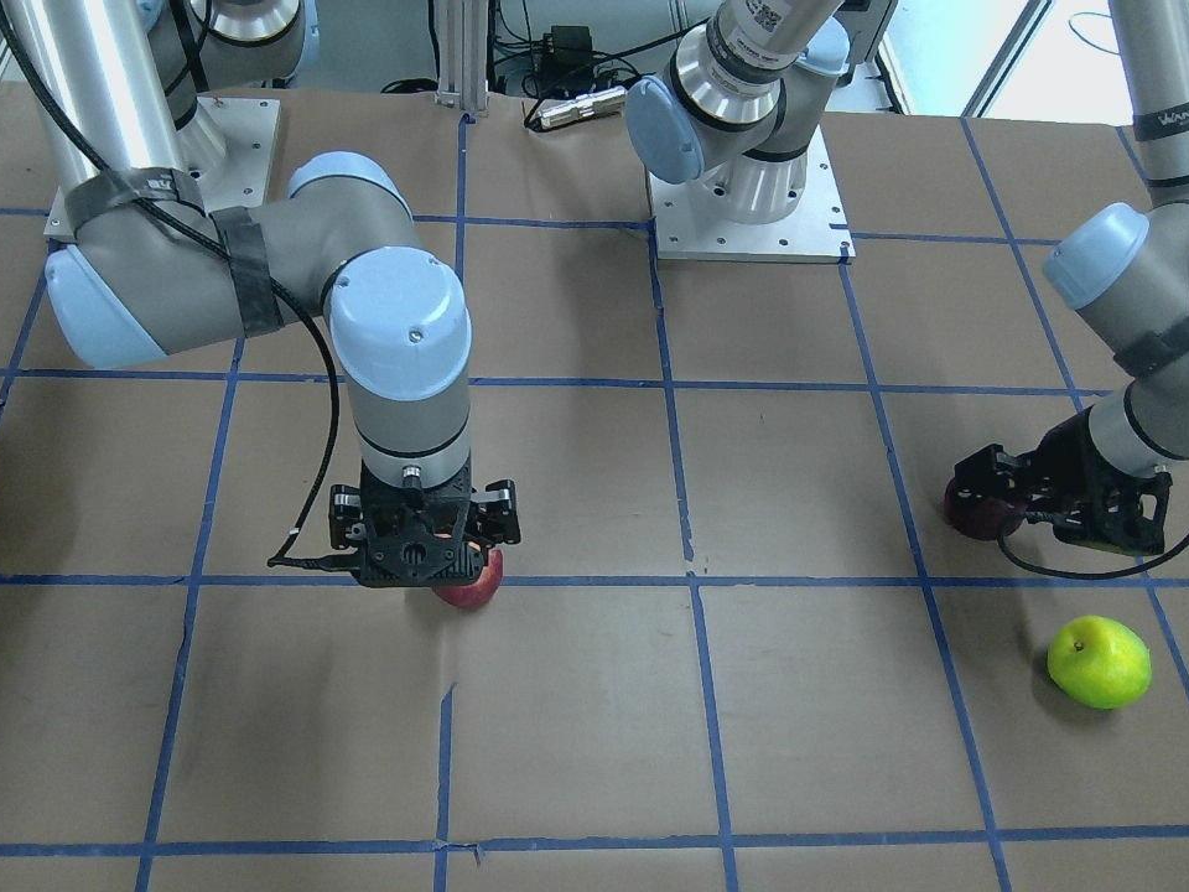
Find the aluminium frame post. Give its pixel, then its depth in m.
(460, 26), 1.090 m
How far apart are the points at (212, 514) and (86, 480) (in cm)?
14.1
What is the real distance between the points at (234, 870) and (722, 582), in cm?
51.3
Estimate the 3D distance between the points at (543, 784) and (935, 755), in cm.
36.3
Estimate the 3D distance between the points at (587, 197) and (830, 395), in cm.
39.5
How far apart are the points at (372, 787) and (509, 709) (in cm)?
13.8
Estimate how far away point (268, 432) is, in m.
0.93
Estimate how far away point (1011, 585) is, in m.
0.88
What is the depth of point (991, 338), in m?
1.04
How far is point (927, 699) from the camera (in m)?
0.82
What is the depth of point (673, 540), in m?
0.89
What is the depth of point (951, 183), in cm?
116.1
